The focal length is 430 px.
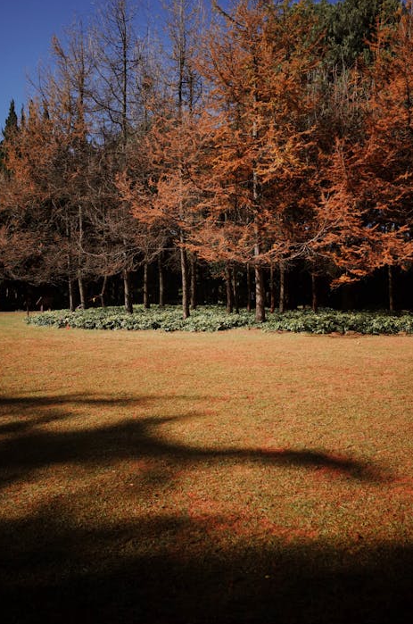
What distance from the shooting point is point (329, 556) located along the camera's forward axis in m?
2.57

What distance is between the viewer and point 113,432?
4744mm

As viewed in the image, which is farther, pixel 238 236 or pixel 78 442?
pixel 238 236

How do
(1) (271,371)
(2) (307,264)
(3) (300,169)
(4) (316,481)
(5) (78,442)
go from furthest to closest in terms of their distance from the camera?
1. (2) (307,264)
2. (3) (300,169)
3. (1) (271,371)
4. (5) (78,442)
5. (4) (316,481)

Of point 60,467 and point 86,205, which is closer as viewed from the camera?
point 60,467

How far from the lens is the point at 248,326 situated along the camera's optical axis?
14165mm

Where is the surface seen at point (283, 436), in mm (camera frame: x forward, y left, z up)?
(4500, -793, -1289)

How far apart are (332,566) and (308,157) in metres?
14.3

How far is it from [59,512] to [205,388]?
350 centimetres

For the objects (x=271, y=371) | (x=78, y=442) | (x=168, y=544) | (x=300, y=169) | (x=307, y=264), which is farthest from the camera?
(x=307, y=264)

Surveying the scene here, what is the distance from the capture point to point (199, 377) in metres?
7.19

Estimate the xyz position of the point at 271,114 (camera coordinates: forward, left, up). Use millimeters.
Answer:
(14110, -2143, 6483)

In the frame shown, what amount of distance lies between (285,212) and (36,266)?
56.2 feet

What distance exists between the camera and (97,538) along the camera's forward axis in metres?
2.78

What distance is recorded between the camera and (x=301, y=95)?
548 inches

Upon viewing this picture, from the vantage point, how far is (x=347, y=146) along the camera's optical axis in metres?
14.6

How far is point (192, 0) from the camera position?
633 inches

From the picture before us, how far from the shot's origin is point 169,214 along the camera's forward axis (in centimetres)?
1467

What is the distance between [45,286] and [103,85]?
589 inches

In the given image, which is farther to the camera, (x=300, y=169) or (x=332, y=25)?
(x=332, y=25)

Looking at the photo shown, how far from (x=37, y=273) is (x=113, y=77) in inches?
453

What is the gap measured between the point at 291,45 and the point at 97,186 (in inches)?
407

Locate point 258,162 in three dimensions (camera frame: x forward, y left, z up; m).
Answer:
(13.96, -1.68, 4.86)
